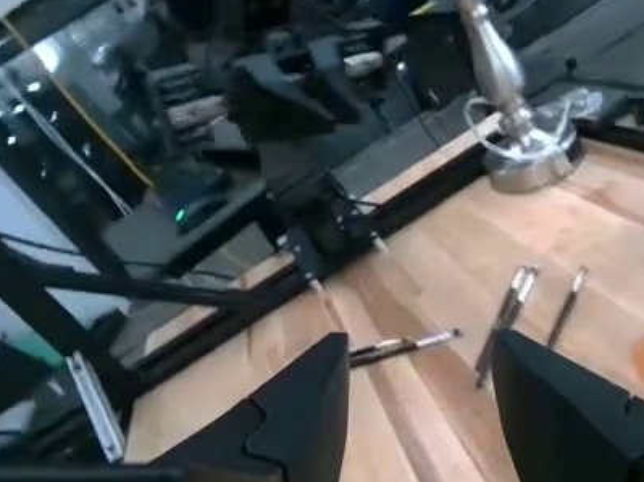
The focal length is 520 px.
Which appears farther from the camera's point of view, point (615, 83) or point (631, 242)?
point (615, 83)

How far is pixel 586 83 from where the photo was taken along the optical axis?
9.786ft

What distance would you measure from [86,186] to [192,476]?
3.781 m

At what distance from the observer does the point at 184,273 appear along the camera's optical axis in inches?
41.81

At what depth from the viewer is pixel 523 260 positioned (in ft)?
1.782

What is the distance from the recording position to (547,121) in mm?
675

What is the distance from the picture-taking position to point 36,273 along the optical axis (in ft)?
2.211

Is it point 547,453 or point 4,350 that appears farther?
point 4,350

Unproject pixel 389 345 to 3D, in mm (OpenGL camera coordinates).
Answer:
(73, -111, -546)

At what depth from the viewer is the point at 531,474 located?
0.268 ft

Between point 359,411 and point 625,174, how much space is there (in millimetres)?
400

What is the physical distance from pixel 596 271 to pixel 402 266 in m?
0.254

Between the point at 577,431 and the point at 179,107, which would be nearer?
the point at 577,431

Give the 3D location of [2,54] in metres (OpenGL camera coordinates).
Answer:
(-1.929, 1.135, -3.444)

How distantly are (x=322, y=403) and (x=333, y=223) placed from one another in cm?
67.6

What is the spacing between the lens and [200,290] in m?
0.757

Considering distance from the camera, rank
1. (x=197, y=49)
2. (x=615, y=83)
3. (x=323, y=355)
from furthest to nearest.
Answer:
(x=615, y=83) > (x=197, y=49) > (x=323, y=355)

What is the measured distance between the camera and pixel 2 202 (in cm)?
313.3

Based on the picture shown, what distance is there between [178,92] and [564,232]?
410 mm

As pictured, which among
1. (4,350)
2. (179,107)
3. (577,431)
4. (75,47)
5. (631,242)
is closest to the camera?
(577,431)

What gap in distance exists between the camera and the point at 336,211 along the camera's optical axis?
774mm

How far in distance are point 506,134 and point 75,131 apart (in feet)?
10.964

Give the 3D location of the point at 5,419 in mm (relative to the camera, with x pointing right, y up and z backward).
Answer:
(-603, -345, -1059)
